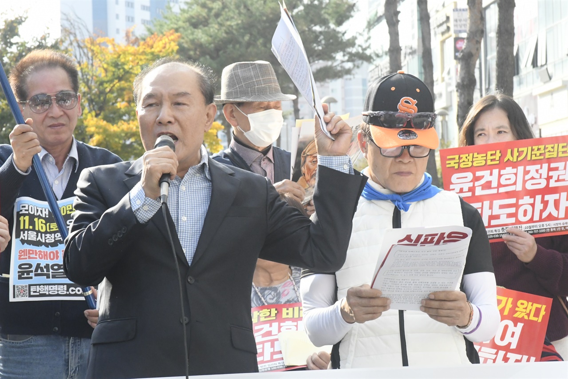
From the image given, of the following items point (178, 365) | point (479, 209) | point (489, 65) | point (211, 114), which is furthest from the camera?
point (489, 65)

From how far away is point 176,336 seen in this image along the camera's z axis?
8.60ft

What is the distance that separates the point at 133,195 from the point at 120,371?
0.64 metres

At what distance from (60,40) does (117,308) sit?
22017 millimetres

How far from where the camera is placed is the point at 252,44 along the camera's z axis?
102ft

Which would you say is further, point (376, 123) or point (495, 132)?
point (495, 132)

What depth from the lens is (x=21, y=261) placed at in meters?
3.63

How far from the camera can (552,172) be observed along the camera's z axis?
13.3 feet

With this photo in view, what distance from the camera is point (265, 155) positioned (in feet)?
16.5

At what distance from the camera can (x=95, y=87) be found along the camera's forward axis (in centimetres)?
2420

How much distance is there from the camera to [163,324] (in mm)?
2625

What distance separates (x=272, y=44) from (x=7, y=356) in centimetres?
217

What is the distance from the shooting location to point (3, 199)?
3.51 metres

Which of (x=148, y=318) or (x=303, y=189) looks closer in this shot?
(x=148, y=318)

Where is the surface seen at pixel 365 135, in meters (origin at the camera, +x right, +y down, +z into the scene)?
(0.35, -0.24, 3.15)

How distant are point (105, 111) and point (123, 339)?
21.8 metres

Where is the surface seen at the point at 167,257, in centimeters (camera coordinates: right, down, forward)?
(-43, 25, 265)

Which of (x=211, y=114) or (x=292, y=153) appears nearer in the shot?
(x=211, y=114)

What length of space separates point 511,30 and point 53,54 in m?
8.05

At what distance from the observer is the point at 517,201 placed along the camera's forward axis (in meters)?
4.01

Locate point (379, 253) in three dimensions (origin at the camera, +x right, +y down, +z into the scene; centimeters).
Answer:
(36, 24, 276)

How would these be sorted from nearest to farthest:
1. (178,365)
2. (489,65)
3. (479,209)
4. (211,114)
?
(178,365) → (211,114) → (479,209) → (489,65)

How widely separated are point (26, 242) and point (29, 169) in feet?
1.38
